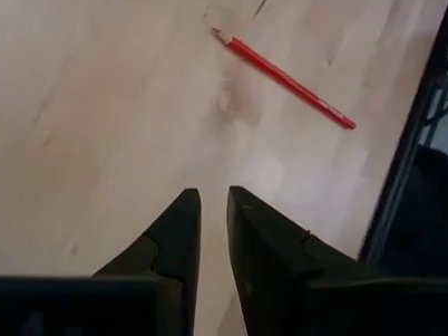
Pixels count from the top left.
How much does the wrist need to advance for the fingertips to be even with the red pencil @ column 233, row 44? About 17.2cm
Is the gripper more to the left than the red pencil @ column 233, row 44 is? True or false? True
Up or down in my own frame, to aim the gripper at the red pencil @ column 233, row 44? Up
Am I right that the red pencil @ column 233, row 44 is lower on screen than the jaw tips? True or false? False
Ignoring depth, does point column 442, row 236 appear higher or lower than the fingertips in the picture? Lower
